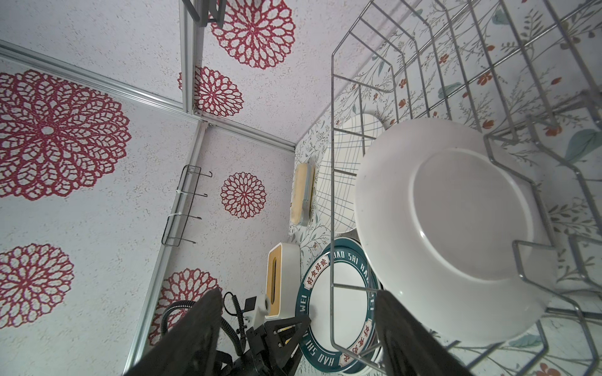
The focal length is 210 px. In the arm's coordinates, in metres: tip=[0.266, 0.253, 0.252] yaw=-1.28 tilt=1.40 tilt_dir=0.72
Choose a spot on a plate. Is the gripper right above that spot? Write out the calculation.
Plate: at (444, 210)
Spot straight below the gripper: (519, 319)
Gap right in the image ≈ 0.014 m (measured in the arm's xy plane; from this camera angle, the point appears left of the landing spot)
Gap up in the image ≈ 0.063 m
Image right, in the arm's axes = (cos(yaw), sin(yaw)) = (cos(-1.28), sin(-1.28)) = (0.287, -0.958)
Image up, in the arm's axes = (-sin(yaw), cos(yaw)) = (0.958, 0.287)
Move = gap right × image right + gap up × image up = 0.014 × (0.287, -0.958) + 0.063 × (0.958, 0.287) = (0.064, 0.005) m
Goal = tip + move = (0.266, 0.253) + (0.064, 0.005) = (0.330, 0.258) m
Distance to move = √(0.064² + 0.005²) = 0.064 m
Lined up (within 0.02 m)? 0.064 ≥ 0.02, so no
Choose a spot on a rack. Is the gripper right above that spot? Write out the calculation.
Rack: at (517, 132)
Spot straight below the gripper: (519, 319)
Gap right in the image ≈ 0.055 m
Gap up in the image ≈ 0.156 m
Image right, in the arm's axes = (cos(yaw), sin(yaw)) = (cos(-1.28), sin(-1.28)) = (0.287, -0.958)
Image up, in the arm's axes = (-sin(yaw), cos(yaw)) = (0.958, 0.287)
Move = gap right × image right + gap up × image up = 0.055 × (0.287, -0.958) + 0.156 × (0.958, 0.287) = (0.165, -0.008) m
Goal = tip + move = (0.266, 0.253) + (0.165, -0.008) = (0.431, 0.245) m
Distance to move = √(0.165² + (-0.008)²) = 0.165 m
Lined up (within 0.02 m)? 0.165 ≥ 0.02, so no
